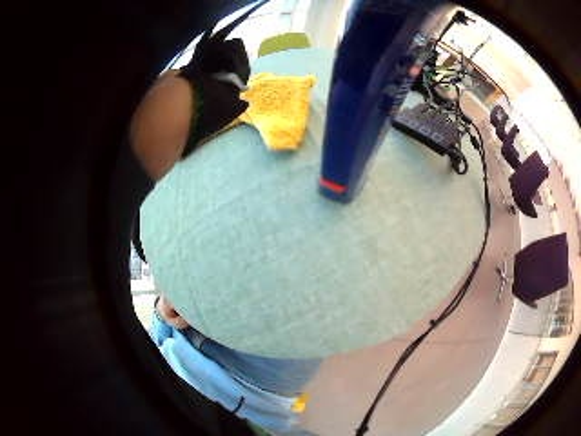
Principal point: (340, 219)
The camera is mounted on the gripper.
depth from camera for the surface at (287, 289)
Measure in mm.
114 mm
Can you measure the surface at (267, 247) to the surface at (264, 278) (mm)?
28 mm
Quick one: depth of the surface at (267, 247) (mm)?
122 mm
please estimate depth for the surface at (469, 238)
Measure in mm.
145 mm
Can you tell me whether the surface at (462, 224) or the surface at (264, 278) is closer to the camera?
the surface at (264, 278)
